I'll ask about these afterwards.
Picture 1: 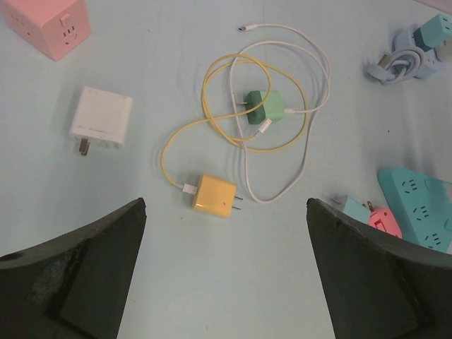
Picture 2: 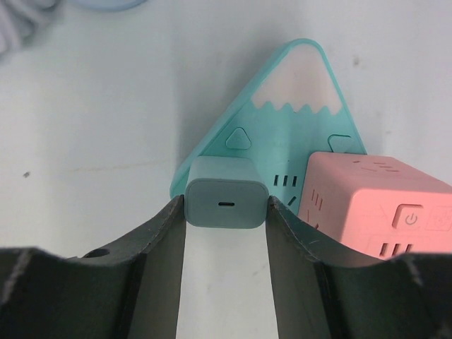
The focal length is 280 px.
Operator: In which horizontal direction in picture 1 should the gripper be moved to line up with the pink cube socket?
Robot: Left
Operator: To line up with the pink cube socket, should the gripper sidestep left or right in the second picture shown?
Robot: Right
